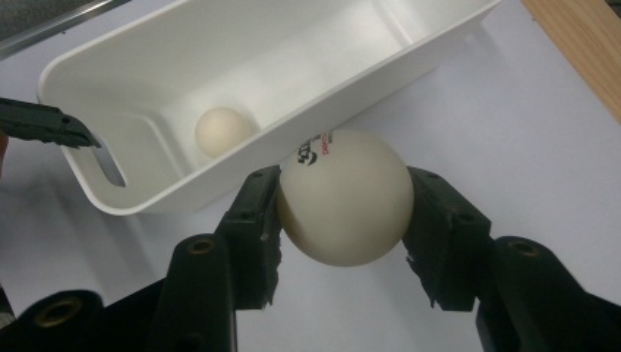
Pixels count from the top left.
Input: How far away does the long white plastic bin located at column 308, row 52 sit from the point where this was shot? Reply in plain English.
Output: The long white plastic bin located at column 308, row 52 lies at roughly 0.277 m from the camera.
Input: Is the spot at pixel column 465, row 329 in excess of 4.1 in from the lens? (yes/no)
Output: yes
